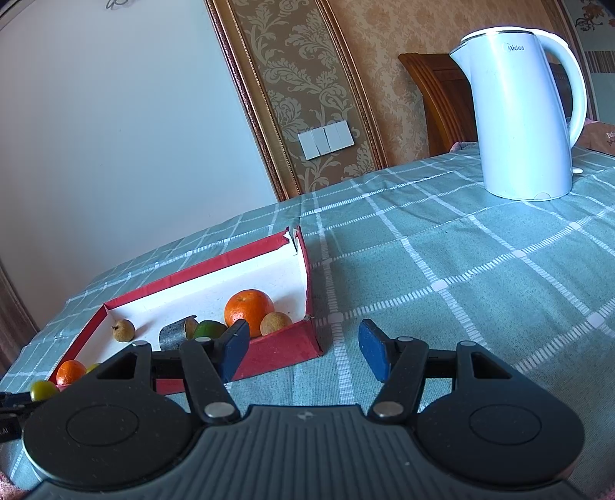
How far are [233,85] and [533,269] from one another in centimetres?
92.1

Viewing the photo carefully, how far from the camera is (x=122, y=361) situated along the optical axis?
7.2 centimetres

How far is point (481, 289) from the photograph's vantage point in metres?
0.20

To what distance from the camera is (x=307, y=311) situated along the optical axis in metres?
0.20

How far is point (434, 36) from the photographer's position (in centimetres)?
89.9

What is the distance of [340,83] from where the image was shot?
0.84 m

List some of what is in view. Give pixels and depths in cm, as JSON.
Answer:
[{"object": "white kettle", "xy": [522, 115], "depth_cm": 24.7}, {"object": "checked green tablecloth", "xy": [442, 269], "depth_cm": 23.9}]

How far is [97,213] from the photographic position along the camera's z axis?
2.728 ft

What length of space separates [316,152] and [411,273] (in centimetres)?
72.6

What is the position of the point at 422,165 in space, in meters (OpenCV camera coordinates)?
(0.270, -0.209, 0.596)

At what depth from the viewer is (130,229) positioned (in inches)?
34.59

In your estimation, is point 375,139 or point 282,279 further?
point 375,139

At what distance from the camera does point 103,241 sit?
34.05 inches

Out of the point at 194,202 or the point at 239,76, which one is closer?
the point at 239,76

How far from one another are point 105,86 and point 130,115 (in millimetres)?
173

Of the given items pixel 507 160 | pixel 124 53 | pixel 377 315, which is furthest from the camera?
pixel 124 53

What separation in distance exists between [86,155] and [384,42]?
119.2cm

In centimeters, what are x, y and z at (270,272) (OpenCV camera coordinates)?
(-4.1, 1.9, 34.3)
